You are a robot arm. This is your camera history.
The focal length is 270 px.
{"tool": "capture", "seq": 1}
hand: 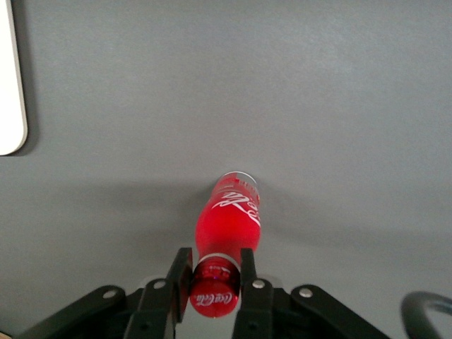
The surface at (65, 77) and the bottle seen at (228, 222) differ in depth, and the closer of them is the bottle seen at (228, 222).
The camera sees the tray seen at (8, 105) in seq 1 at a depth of 31.7 centimetres.
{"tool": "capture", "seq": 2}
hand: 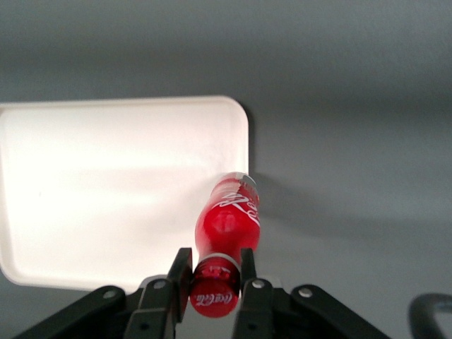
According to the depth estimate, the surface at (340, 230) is 34.3 centimetres from the camera.
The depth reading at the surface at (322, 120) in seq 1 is 30.3 centimetres.
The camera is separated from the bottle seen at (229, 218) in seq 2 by 18.2 centimetres.
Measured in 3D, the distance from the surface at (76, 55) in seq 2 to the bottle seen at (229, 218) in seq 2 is 32.8 centimetres.
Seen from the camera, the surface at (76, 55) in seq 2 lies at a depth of 35.9 centimetres.
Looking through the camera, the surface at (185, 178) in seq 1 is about 32.4 centimetres away.
